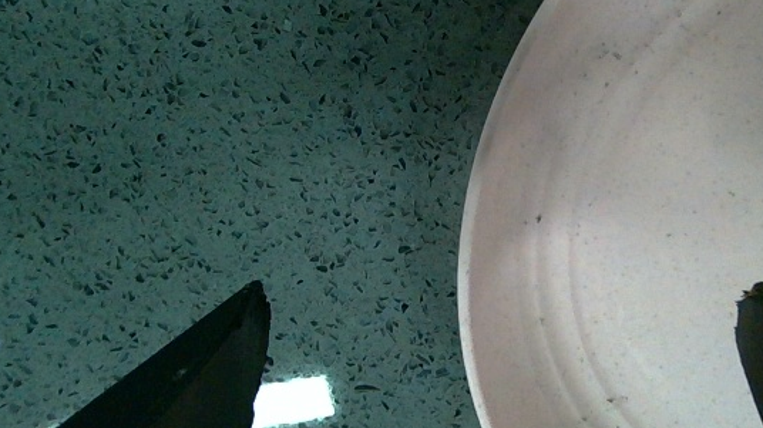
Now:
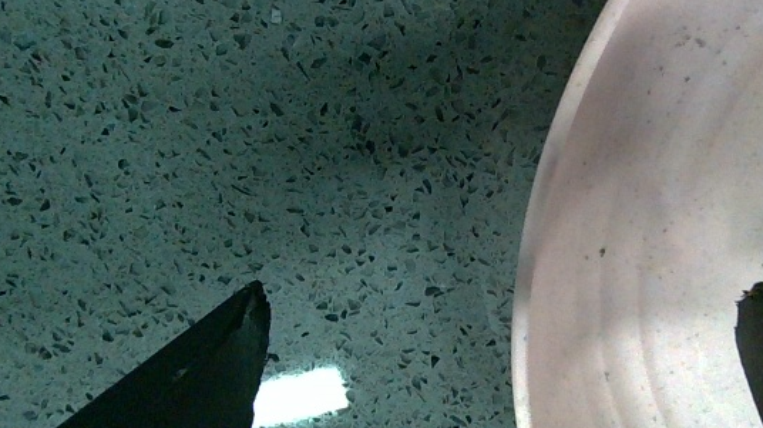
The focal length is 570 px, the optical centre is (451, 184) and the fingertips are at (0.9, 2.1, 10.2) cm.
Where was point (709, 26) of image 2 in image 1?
[623, 43]
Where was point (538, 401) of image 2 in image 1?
[481, 331]
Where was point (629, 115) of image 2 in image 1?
[559, 111]
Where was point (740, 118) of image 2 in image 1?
[649, 116]
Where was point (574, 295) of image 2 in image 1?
[515, 252]
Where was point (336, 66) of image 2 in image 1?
[333, 65]
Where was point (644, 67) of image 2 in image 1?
[570, 74]
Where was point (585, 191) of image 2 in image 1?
[524, 168]
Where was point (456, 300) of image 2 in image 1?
[423, 258]
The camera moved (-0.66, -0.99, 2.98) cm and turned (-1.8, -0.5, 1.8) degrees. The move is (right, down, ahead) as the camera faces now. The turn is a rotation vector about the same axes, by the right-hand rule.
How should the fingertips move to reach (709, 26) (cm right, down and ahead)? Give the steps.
Match in image 1: (623, 43)
Lens distortion: small
With the camera's turn undone = (623, 43) rotated by (1.8, 0.5, -1.8) degrees = (625, 18)
Shift in x = 625 − 709 = -84 px
Pixels from centre = 625 − 451 = 174 px
Depth = (focal length × move right − pixels from centre × move ahead) ÷ shift = (570 × (-0.66) − 174 × 2.98) ÷ (-84) = (-376.2 − 518.52) ÷ (-84) = -894.72 ÷ (-84) = 10.7 cm
Right of the camera = (x − centre x) × depth ÷ focal length = (709 − 451) × 10.7 ÷ 570 = 4.8 cm
Down from the camera = (y − centre y) × depth ÷ focal length = (26 − 184) × 10.7 ÷ 570 = -3.0 cm
Offset = (right, down, depth) − fingertips = (4.8, -3.0, 10.7) − (0.9, 2.1, 10.2) = (3.9, -5.1, 0.5) cm
If I closed now, would that point be between the fingertips? no
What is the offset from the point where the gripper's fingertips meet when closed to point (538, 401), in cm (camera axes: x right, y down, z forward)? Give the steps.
Match in image 1: (481, 331)
Lens distortion: small
With the camera's turn undone = (481, 331) rotated by (1.8, 0.5, -1.8) degrees = (490, 311)
Shift in y = 311 − 401 = -90 px
Pixels from centre = 311 − 184 = 127 px
Depth = (focal length × move down − pixels from centre × move ahead) ÷ shift = (570 × (-0.99) − 127 × 2.98) ÷ (-90) = (-564.3 − 378.46) ÷ (-90) = -942.76 ÷ (-90) = 10.5 cm
Right of the camera = (x − centre x) × depth ÷ focal length = (538 − 451) × 10.5 ÷ 570 = 1.6 cm
Down from the camera = (y − centre y) × depth ÷ focal length = (401 − 184) × 10.5 ÷ 570 = 4.0 cm
Offset = (right, down, depth) − fingertips = (1.6, 4.0, 10.5) − (0.9, 2.1, 10.2) = (0.7, 1.9, 0.3) cm
If I closed now, would that point be between the fingertips? maybe
